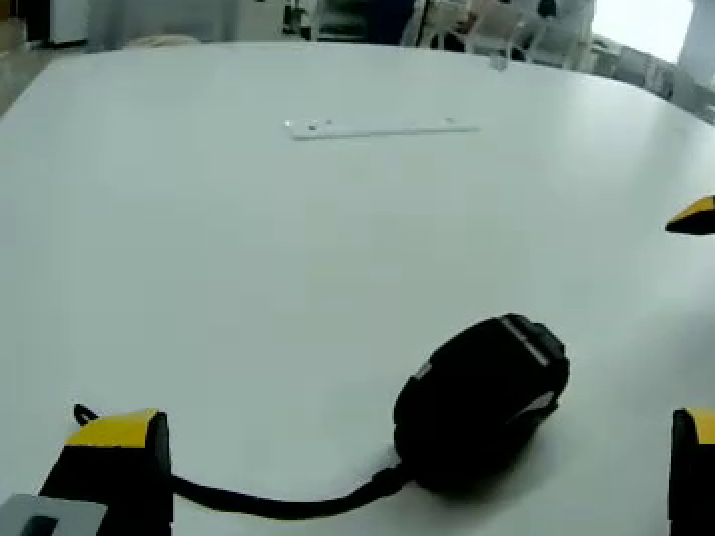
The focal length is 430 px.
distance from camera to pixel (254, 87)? 64.2 cm
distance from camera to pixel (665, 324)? 30.7 cm
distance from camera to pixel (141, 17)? 92.6 cm
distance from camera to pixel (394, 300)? 31.2 cm
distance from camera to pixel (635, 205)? 48.3 cm
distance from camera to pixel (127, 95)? 57.3 cm
